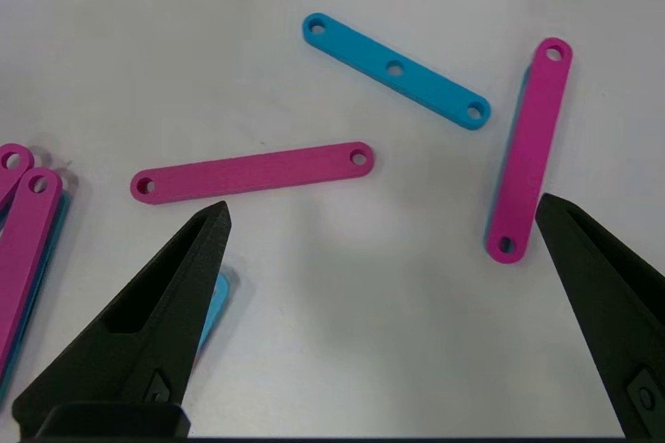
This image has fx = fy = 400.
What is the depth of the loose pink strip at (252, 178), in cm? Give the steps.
True span ≈ 1.9 cm
Endpoints: (249, 155), (254, 191)
Span in the image = √((254 − 249)² + (191 − 155)²) = 36 px
Depth = focal length × true span / span in the image = 400 × 1.9 / 36 = 21.1 cm
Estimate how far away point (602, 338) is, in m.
0.093
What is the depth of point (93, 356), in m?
0.073
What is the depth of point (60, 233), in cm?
20.9
